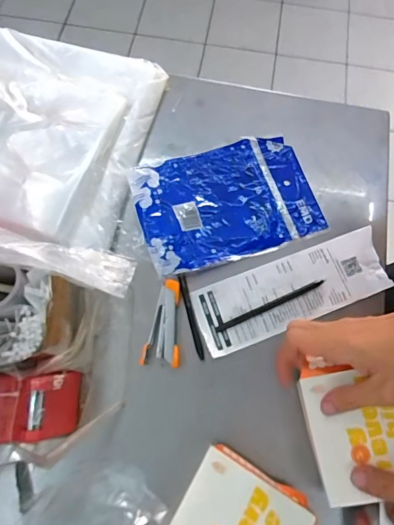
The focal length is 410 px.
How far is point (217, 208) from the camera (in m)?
0.501
